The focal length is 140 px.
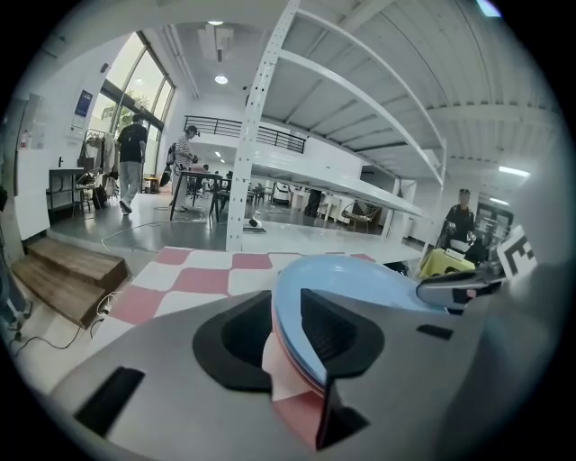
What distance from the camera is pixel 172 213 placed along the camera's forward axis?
163.7 centimetres

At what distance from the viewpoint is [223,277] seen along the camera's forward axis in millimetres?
214

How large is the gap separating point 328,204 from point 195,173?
3553mm

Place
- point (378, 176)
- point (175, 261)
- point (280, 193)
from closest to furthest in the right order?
point (175, 261) → point (378, 176) → point (280, 193)

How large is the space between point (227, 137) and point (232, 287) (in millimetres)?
6487

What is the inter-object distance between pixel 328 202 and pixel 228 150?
4.643 m

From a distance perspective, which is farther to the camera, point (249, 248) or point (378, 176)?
point (378, 176)

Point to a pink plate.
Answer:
(296, 367)

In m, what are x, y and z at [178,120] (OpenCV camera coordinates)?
(-4.118, -4.102, 3.595)

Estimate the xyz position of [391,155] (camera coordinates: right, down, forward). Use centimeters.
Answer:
(91.2, -60.9, 90.9)

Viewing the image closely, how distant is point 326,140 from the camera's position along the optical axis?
1.008 m

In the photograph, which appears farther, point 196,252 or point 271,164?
point 271,164

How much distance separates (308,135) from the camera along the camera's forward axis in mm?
972

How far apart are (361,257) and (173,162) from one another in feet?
9.503

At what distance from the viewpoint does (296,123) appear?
88.0 cm

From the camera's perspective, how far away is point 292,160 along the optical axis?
1.368ft

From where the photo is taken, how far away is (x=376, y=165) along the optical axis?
49.62 inches

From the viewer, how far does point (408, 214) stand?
1.500m
